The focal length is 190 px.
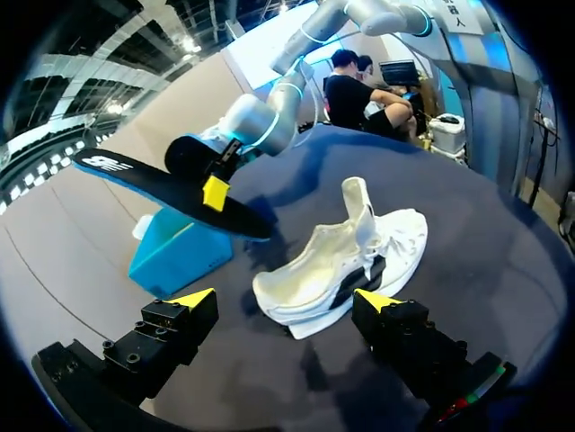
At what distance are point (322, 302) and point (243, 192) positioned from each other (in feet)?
2.001

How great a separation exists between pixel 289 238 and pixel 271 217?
0.116 m

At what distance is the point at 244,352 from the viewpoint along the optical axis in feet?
0.876

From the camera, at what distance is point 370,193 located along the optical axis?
0.420m

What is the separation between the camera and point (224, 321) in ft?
1.094

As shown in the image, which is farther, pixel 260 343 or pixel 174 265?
pixel 174 265

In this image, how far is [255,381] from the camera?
0.219 m

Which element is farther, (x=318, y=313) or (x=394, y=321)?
(x=318, y=313)

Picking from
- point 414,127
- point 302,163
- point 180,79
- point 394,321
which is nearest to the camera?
point 394,321

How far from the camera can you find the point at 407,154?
0.462 meters

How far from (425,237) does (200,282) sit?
51.0 cm

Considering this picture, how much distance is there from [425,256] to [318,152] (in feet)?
1.916

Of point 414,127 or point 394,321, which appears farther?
point 414,127

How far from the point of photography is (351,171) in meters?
0.521

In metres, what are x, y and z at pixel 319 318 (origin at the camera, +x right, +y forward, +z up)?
(0.047, 0.239, -0.137)

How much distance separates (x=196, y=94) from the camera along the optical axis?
1.721 metres

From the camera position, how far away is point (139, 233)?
1.379 metres

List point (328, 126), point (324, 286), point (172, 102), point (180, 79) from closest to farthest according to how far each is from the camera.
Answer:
point (324, 286) < point (328, 126) < point (180, 79) < point (172, 102)

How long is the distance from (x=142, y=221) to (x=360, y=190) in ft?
6.432

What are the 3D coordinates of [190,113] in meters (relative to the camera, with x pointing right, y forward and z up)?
(-1.160, 1.853, 1.304)

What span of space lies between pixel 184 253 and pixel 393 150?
66.9 cm

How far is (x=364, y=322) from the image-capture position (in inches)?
3.45

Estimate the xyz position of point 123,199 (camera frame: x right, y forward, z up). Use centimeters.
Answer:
(-202.4, 172.1, 26.3)
